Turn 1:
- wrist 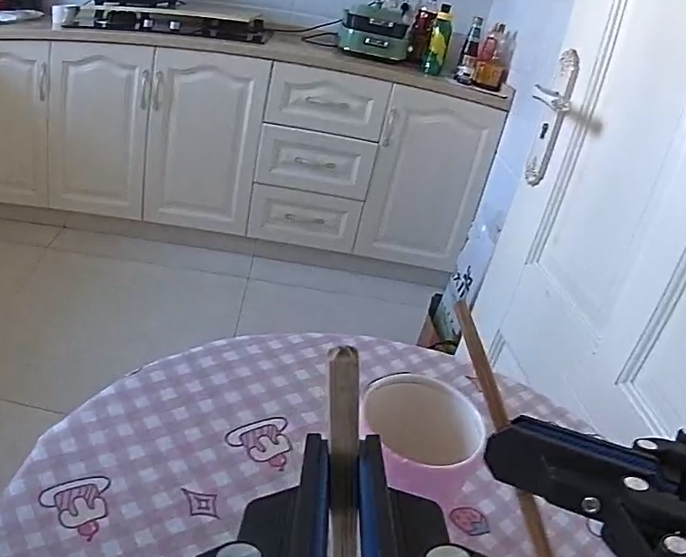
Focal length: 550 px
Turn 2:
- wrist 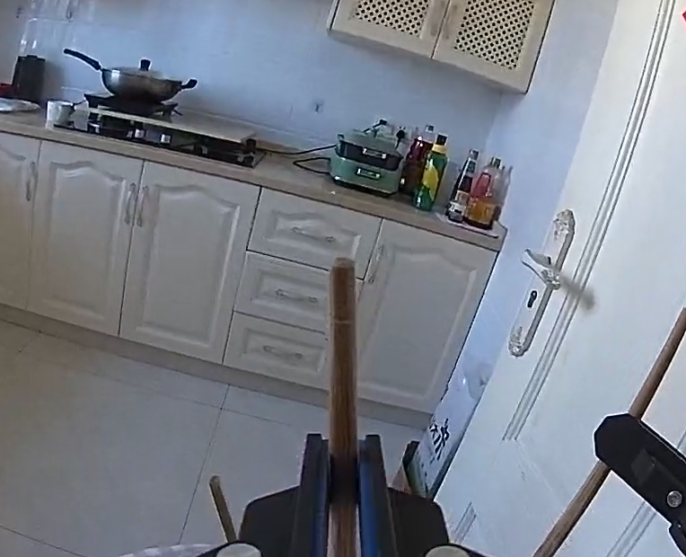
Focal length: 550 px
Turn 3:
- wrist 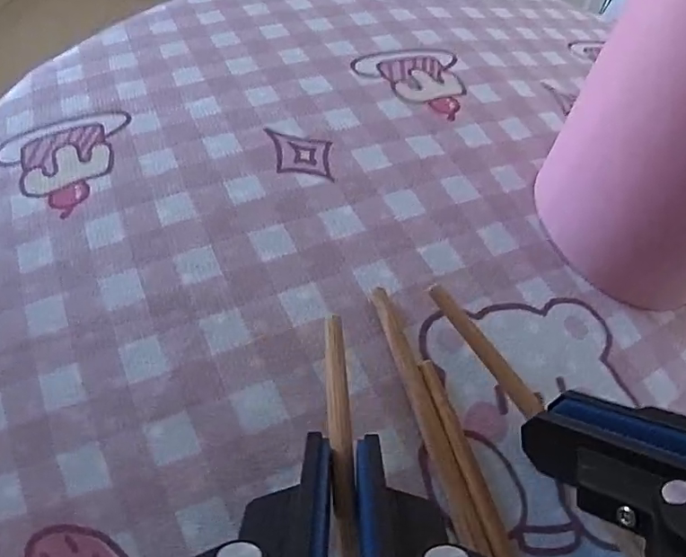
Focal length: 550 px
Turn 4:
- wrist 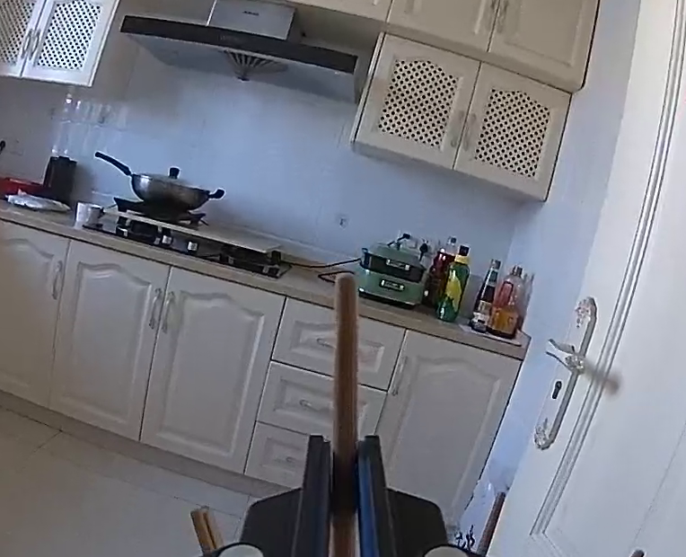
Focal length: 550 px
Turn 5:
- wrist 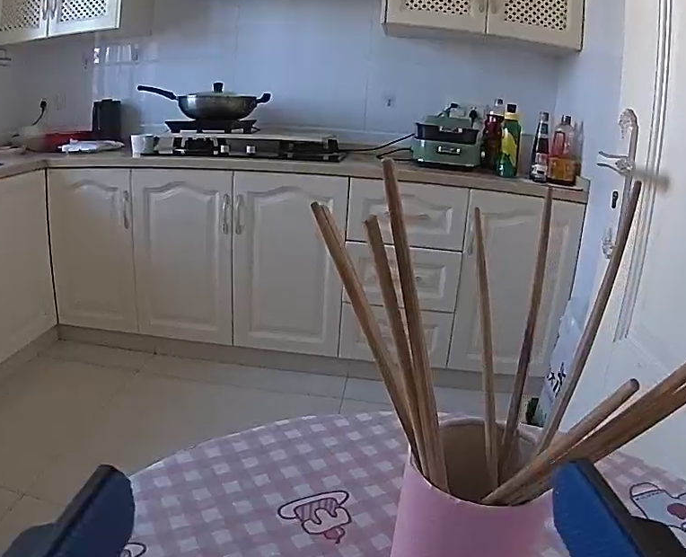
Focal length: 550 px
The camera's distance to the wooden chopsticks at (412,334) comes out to 22cm.
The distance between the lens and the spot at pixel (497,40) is 201cm.
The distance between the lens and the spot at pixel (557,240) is 182cm.
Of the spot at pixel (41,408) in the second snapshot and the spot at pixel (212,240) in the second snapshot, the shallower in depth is the spot at pixel (41,408) in the second snapshot.
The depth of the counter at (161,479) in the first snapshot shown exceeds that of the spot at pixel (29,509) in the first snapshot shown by 5cm.
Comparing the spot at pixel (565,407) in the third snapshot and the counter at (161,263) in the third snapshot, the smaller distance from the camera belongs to the spot at pixel (565,407) in the third snapshot.
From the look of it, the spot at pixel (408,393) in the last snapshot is 24cm from the camera.
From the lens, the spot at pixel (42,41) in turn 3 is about 141cm away.
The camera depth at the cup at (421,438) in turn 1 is 36cm.
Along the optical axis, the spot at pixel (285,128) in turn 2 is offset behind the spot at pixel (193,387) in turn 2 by 31cm.
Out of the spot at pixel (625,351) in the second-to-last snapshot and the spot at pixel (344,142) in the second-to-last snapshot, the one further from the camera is the spot at pixel (344,142) in the second-to-last snapshot.
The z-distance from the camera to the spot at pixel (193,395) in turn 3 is 14cm.
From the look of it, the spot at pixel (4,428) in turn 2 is 138cm from the camera.
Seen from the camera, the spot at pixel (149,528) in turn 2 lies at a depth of 125cm.
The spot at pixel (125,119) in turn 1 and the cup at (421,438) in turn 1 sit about 180cm from each other.
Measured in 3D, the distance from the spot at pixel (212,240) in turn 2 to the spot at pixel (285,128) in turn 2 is 66cm.
